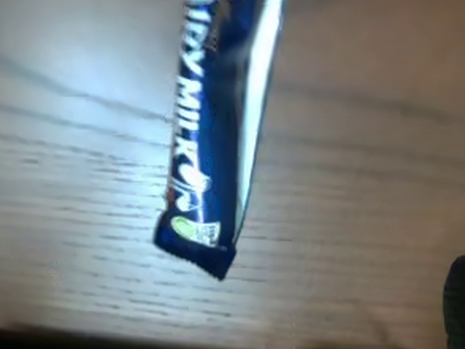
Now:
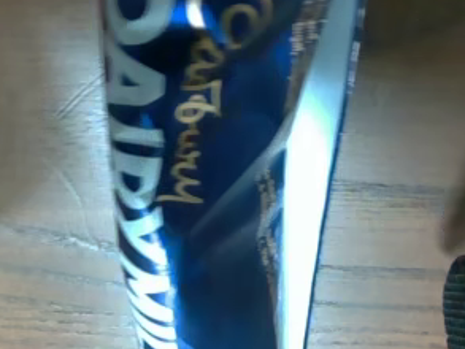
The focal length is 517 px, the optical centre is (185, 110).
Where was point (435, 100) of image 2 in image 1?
[314, 41]
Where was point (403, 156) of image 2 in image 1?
[301, 69]
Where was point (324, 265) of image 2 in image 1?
[263, 135]
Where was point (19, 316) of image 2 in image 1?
[87, 168]
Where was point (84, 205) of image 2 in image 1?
[144, 89]
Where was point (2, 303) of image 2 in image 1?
[79, 157]
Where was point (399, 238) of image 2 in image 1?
[300, 118]
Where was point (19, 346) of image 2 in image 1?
[81, 192]
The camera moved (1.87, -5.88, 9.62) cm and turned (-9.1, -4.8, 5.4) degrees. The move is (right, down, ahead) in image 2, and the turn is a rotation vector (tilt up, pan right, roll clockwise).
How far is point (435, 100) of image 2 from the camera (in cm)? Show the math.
Match in image 1: (314, 41)
Lens distortion: small
Without the rotation = (314, 41) rotated by (9.1, 4.8, -5.4) degrees = (355, -63)
Disparity in y = -63 - 100 = -163 px
Pixels from centre = -63 - 110 = -173 px
Depth = (focal length * move down - pixels from centre * move ahead) / disparity = (517 * (-5.88) - (-173) * 9.62) / (-163) = (-3039.96 - (-1664.26)) / (-163) = -1375.7 / (-163) = 8.4 cm
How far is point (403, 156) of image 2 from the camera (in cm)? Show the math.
Match in image 1: (301, 69)
Lens distortion: small
Without the rotation = (301, 69) rotated by (9.1, 4.8, -5.4) degrees = (343, -31)
Disparity in y = -31 - 156 = -187 px
Pixels from centre = -31 - 110 = -141 px
Depth = (focal length * move down - pixels from centre * move ahead) / disparity = (517 * (-5.88) - (-141) * 9.62) / (-187) = (-3039.96 - (-1356.42)) / (-187) = -1683.54 / (-187) = 9.0 cm
